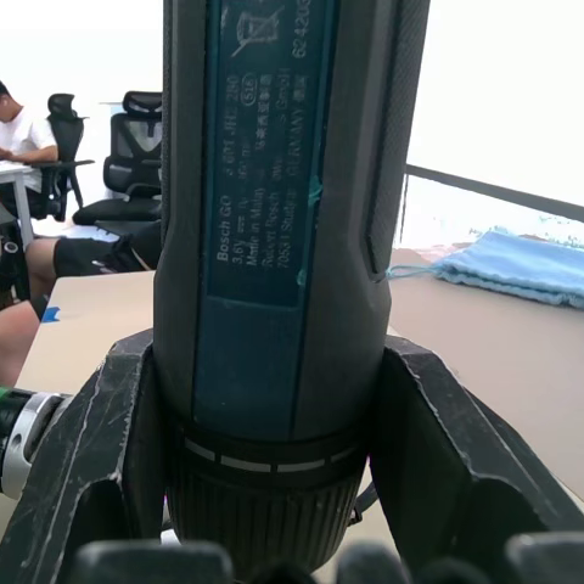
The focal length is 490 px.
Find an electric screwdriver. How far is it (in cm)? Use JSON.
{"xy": [287, 118], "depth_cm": 5.9}
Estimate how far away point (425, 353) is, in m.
0.075
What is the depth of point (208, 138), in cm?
6.2
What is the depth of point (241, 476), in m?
0.074
